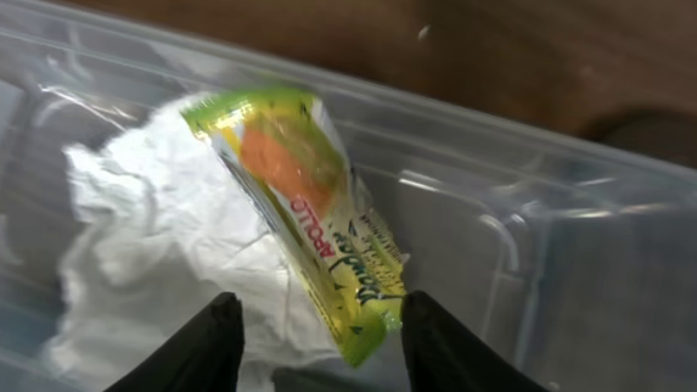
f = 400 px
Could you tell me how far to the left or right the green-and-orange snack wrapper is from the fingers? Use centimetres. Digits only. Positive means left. +2
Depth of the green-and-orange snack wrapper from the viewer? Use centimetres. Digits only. 16
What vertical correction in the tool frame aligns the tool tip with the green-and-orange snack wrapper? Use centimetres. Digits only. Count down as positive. -2
